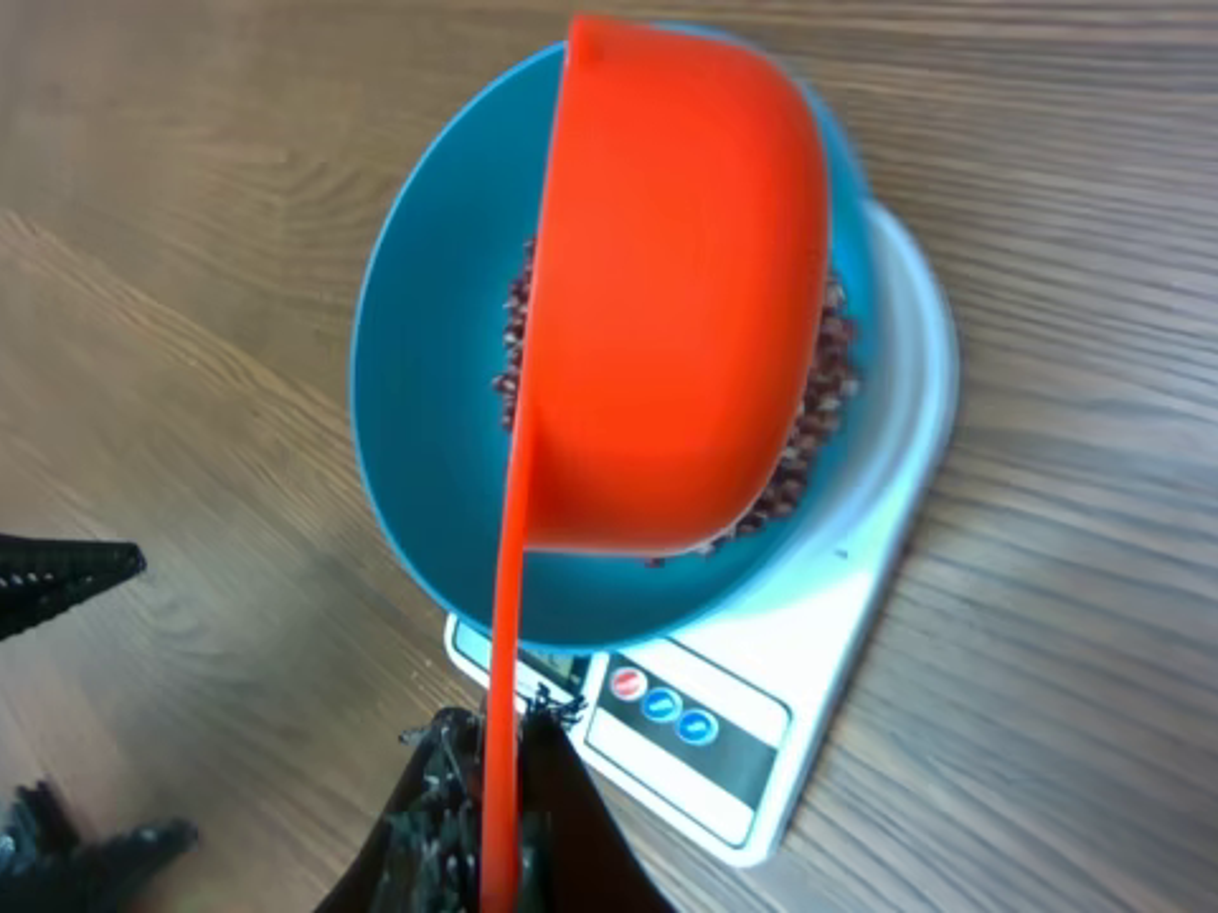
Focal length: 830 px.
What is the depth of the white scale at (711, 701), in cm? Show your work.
Real span ≈ 18.3 cm
Edges: (621, 788), (955, 351)
Span in the image = sqrt((955 - 621)^2 + (788 - 351)^2) = 550 px
Depth = focal length * real span / span in the image = 830 * 18.3 / 550 = 27.6 cm
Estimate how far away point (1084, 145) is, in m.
0.24
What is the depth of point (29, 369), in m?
0.70
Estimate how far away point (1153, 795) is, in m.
0.21
